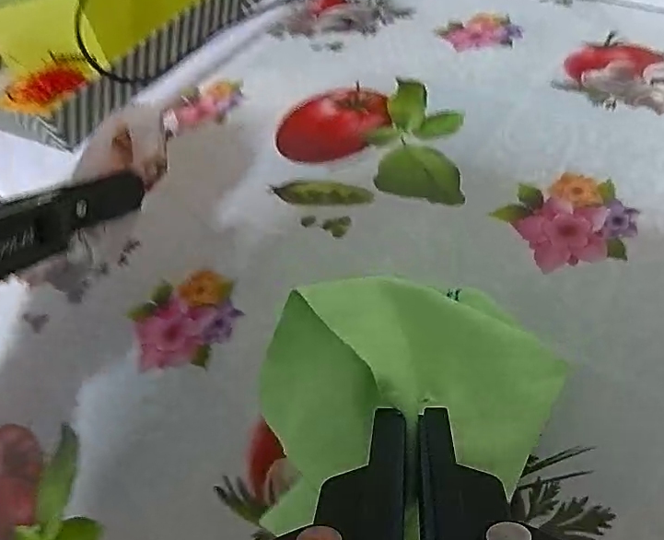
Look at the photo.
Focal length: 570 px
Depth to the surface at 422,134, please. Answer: Roughly 276 mm.
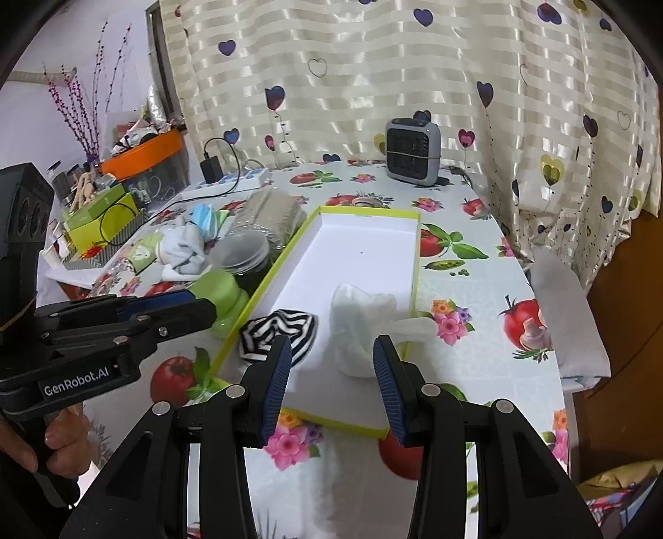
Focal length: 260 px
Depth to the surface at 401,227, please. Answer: Roughly 347 mm.
